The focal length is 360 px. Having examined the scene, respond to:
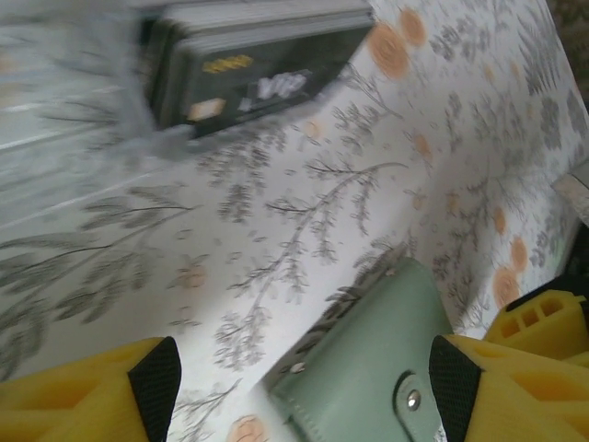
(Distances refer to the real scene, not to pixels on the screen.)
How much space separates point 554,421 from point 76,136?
14.9 cm

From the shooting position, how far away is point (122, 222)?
0.425 feet

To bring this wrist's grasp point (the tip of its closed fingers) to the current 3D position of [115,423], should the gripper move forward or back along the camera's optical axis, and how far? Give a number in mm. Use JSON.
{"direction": "back", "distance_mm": 30}

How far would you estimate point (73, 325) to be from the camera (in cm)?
11.6

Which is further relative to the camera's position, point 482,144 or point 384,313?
point 482,144

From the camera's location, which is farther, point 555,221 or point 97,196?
point 555,221

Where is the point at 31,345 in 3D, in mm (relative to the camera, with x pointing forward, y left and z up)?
(110, 82, -38)

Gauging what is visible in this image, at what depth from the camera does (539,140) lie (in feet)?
1.189

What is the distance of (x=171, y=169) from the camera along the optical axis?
0.142 meters

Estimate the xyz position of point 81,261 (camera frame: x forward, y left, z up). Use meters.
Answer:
(0.120, 0.073, -0.013)

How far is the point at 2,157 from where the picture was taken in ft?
0.367

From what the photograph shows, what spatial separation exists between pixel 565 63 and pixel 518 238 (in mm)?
293

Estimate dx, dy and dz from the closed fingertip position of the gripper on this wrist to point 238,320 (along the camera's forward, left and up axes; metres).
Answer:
(0.056, 0.026, -0.007)

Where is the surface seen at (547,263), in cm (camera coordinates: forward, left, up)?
(33.2, -23.4, -3.9)

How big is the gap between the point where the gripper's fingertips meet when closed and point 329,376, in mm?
67

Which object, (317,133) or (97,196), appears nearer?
(97,196)

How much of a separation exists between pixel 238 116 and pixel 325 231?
0.073 m

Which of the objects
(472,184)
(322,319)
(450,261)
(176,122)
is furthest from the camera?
(472,184)

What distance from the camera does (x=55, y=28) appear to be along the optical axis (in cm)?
12.6

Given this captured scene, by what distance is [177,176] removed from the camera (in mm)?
143

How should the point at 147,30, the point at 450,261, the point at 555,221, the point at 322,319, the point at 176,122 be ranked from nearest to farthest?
the point at 147,30
the point at 176,122
the point at 322,319
the point at 450,261
the point at 555,221

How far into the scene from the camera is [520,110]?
34.5cm

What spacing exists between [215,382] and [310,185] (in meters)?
0.100

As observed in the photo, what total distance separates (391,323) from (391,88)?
5.82 inches

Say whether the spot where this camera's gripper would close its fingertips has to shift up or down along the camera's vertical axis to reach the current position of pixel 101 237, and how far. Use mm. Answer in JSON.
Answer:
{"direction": "up", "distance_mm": 29}

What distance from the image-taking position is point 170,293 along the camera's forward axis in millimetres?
136

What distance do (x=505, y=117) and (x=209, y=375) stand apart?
1.081ft
